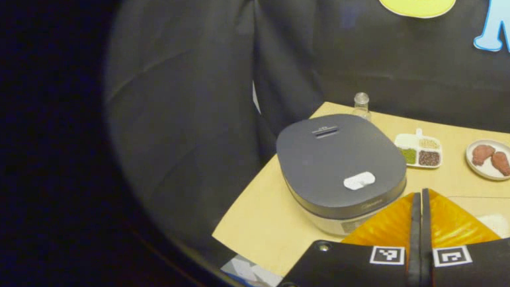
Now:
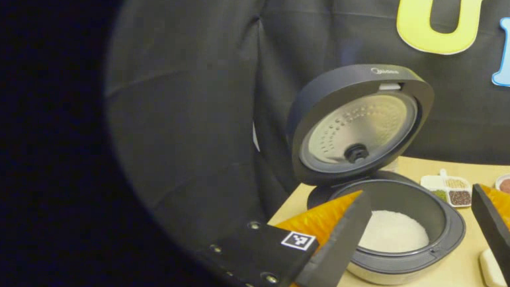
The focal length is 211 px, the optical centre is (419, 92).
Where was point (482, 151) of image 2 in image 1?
[463, 114]
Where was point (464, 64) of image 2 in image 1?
[445, 27]
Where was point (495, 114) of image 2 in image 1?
[476, 79]
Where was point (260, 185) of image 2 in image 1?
[260, 143]
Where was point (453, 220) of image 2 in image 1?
[393, 174]
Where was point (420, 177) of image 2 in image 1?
[395, 135]
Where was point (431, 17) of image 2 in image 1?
out of view
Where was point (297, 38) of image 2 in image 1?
[289, 10]
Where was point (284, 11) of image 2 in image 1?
out of view
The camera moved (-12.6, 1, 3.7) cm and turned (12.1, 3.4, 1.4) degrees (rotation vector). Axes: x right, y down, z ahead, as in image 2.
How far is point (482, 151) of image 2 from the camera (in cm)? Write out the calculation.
Same point in image 1: (463, 114)
Lens distortion: too large to triangulate
Estimated depth ≈ 86.6 cm
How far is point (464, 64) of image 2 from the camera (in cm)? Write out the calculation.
Same point in image 1: (445, 27)
Lens distortion: too large to triangulate
Estimated depth ≈ 77.3 cm
